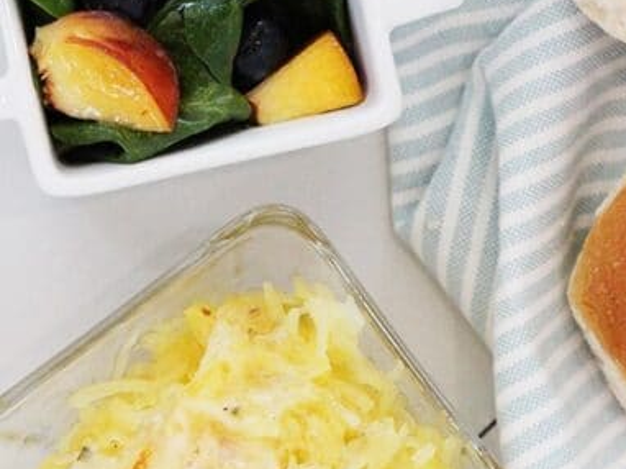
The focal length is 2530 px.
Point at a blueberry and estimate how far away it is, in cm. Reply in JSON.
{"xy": [261, 46], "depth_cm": 57.9}
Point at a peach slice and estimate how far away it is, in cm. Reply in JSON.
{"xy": [107, 71], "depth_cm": 55.9}
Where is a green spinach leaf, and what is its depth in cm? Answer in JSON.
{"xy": [207, 38], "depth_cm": 57.6}
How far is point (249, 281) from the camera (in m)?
0.626
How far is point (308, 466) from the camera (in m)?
0.586
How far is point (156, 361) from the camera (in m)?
0.611
